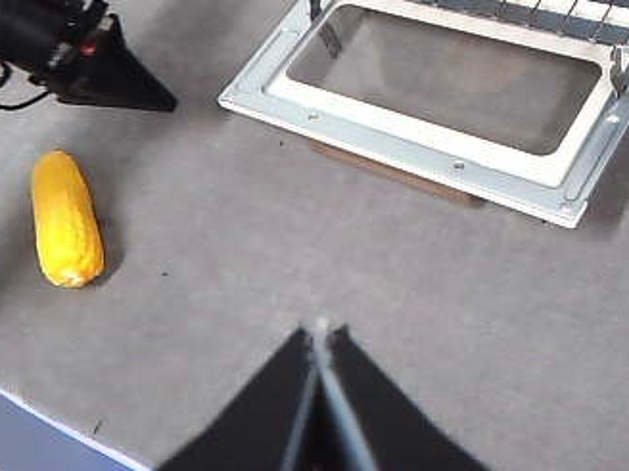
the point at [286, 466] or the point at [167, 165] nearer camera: The point at [286, 466]
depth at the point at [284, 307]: 0.604 m
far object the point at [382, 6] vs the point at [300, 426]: The point at [382, 6]
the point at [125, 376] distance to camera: 0.610 m
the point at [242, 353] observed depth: 0.594 m
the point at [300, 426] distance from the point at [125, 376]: 0.530 m
